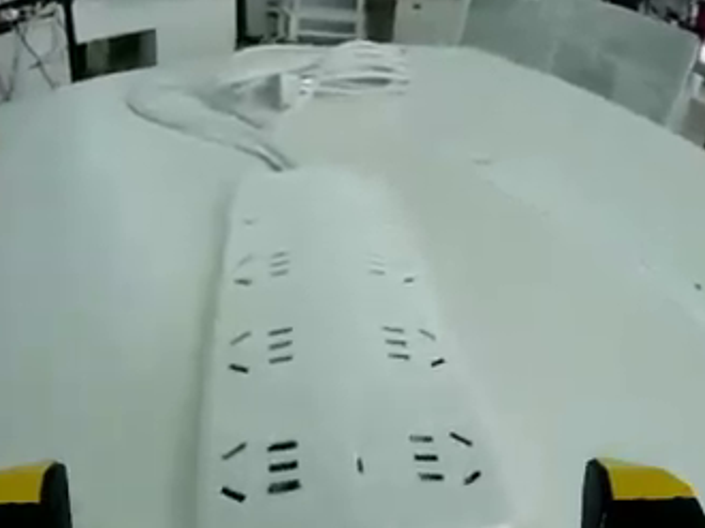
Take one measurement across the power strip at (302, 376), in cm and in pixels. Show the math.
Physical size: about 8.8 cm
Edge pixels: (203, 375), (468, 380)
Size in the image = sqrt((468 - 203)^2 + (380 - 375)^2) = 265 px
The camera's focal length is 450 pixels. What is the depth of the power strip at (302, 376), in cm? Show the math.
Depth = focal length * physical size / size in the image = 450 * 8.8 / 265 = 14.9 cm
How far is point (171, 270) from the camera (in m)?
0.22
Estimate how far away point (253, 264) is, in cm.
19.1
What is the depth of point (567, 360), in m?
0.18
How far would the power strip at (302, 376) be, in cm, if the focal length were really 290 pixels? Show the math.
Depth = focal length * physical size / size in the image = 290 * 8.8 / 265 = 9.6 cm
